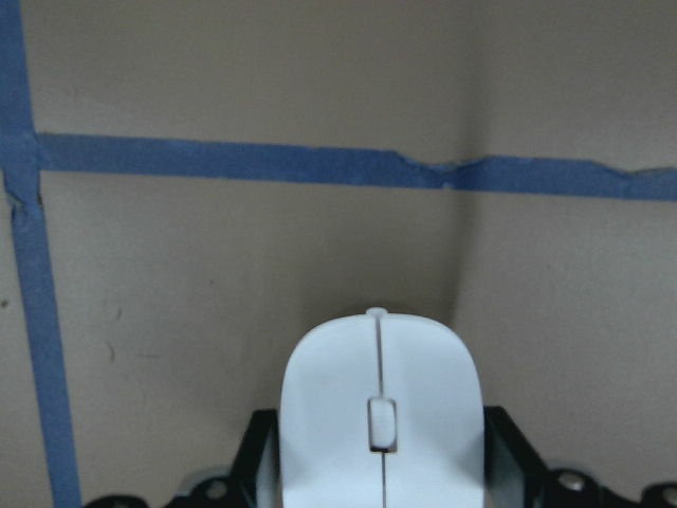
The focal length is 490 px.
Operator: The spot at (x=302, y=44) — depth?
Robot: Somewhere near 5.0 in.
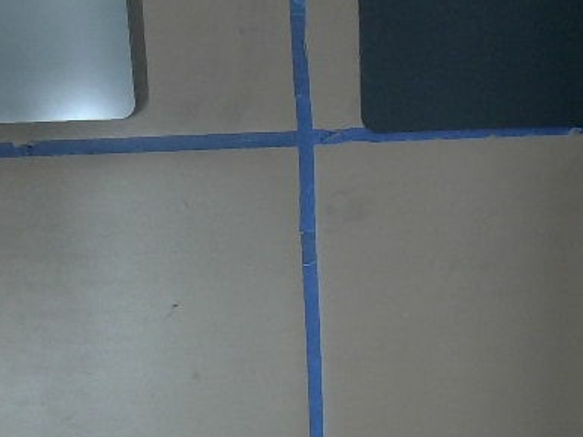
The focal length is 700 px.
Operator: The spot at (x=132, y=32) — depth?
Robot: Somewhere near 18.1 in.
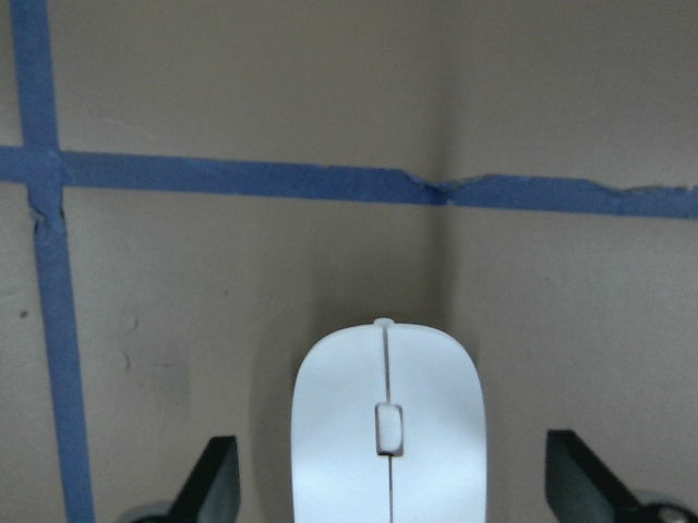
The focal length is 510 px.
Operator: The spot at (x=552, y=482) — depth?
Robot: Somewhere near 5.5 in.
